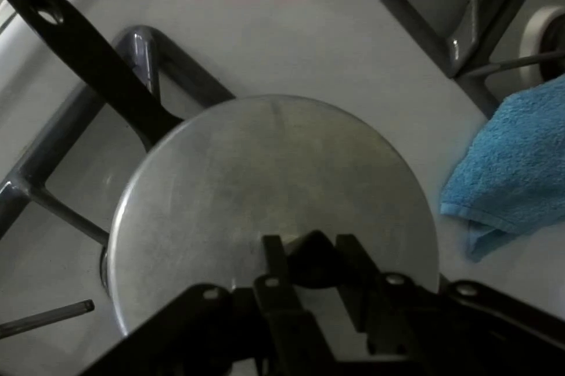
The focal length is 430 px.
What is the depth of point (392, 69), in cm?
35.1
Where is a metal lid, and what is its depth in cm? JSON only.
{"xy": [267, 173], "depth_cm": 18.1}
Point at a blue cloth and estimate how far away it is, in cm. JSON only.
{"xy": [529, 156], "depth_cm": 35.3}
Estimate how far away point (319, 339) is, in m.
0.094
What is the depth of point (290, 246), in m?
0.172
